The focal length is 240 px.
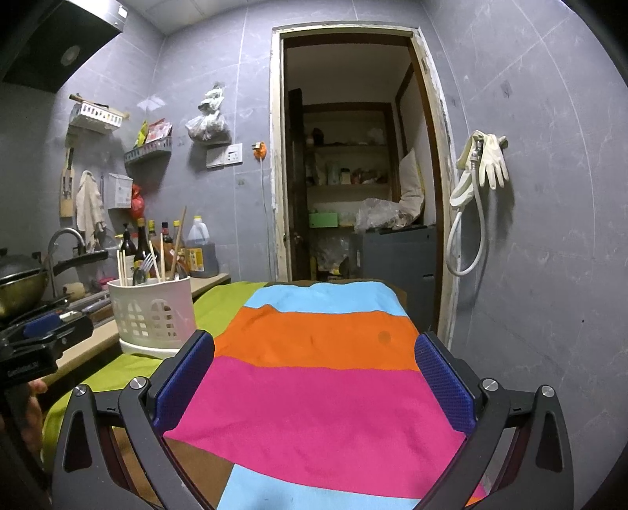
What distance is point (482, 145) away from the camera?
62.6 cm

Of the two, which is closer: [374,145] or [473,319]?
[473,319]

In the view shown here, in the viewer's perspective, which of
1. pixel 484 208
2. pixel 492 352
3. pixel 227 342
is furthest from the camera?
pixel 484 208

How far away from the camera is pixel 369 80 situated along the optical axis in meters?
1.737

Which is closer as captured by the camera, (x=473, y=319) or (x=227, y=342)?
(x=227, y=342)

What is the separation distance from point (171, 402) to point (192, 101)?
1282mm

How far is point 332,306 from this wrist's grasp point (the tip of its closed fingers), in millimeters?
396

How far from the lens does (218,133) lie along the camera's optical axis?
32.99 inches

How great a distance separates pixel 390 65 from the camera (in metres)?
1.417

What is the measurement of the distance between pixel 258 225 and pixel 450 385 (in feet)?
3.074

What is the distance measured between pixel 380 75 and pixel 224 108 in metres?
1.584

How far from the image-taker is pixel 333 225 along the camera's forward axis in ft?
6.705

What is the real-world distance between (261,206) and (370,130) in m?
1.653

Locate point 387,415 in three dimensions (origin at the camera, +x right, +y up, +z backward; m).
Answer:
(0.076, -0.154, -0.198)

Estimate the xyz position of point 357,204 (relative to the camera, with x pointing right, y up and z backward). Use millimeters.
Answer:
(429, 539, -2172)

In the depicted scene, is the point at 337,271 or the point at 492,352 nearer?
the point at 492,352

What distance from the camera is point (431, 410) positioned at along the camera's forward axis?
194mm

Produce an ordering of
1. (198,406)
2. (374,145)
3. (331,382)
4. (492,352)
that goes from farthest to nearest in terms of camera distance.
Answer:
(374,145) → (492,352) → (331,382) → (198,406)

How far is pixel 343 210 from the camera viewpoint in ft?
7.192

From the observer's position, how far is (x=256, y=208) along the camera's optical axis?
93.9 cm

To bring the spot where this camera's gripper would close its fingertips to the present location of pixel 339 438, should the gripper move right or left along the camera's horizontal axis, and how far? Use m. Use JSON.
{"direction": "right", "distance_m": 0.025}

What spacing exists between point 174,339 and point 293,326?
22.0 centimetres

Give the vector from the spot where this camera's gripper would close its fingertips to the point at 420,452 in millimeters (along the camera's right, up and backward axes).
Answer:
(94, -128, -15)

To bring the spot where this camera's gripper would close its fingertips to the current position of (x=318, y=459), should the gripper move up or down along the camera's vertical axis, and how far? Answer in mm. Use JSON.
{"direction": "down", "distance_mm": 130}

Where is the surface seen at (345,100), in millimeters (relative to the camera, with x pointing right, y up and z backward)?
(319, 1537, -1901)

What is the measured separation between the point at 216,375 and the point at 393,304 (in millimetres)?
385

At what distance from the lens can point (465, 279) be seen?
0.874 metres
